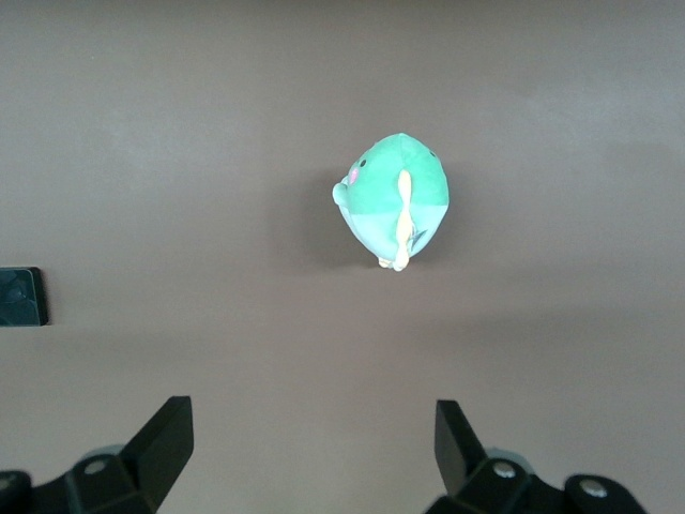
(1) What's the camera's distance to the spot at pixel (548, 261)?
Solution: ~576 millimetres
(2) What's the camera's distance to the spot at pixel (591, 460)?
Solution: ~625 millimetres
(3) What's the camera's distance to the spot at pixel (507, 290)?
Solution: ~583 millimetres
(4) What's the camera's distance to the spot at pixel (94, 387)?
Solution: ~612 millimetres
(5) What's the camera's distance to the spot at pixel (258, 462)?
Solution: ~630 millimetres
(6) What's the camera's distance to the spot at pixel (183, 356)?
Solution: ~603 millimetres
